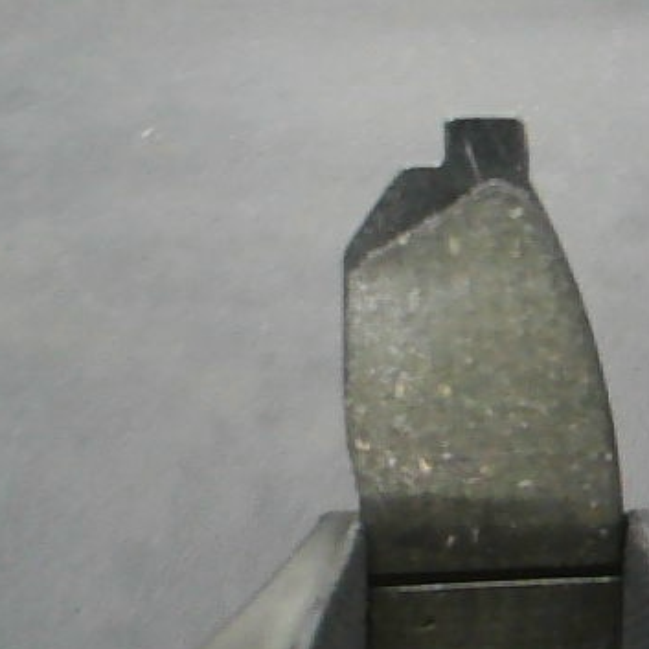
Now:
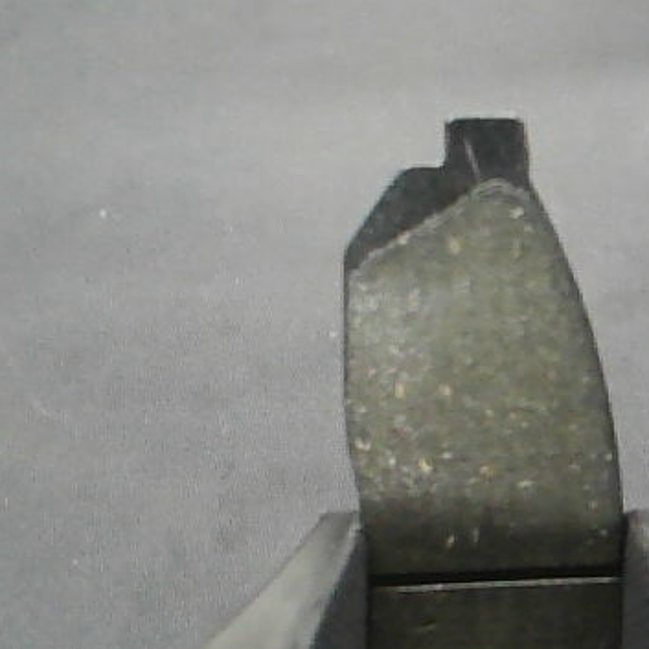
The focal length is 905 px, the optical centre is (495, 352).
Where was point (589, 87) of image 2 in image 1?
[609, 31]
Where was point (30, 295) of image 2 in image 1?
[80, 204]
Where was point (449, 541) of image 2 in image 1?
moved
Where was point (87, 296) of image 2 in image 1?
[134, 207]
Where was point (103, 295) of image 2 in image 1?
[149, 206]
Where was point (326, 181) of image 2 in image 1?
[357, 110]
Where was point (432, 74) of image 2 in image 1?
[459, 16]
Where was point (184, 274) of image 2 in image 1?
[224, 190]
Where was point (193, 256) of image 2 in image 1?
[233, 174]
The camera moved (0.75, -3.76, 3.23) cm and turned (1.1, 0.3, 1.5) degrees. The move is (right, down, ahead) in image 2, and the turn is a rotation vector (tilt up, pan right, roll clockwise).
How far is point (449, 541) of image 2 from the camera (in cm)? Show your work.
In image 1: it moved, so can't triangulate
Depth ≈ 11.2 cm
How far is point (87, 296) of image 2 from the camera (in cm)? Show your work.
In image 1: (134, 207)
Lens distortion: small
With the camera's turn undone = (134, 207) rotated by (-1.1, -0.3, -1.5) degrees = (126, 234)
Parallax in y = 234 − 296 = -62 px
Pixels from centre = 234 − 352 = -118 px
Depth = (focal length × move down − pixels from centre × move ahead) / parallax = (905 × (-3.76) − (-118) × 3.23) / (-62) = (-3402.8 − (-381.14)) / (-62) = -3021.66 / (-62) = 48.7 cm
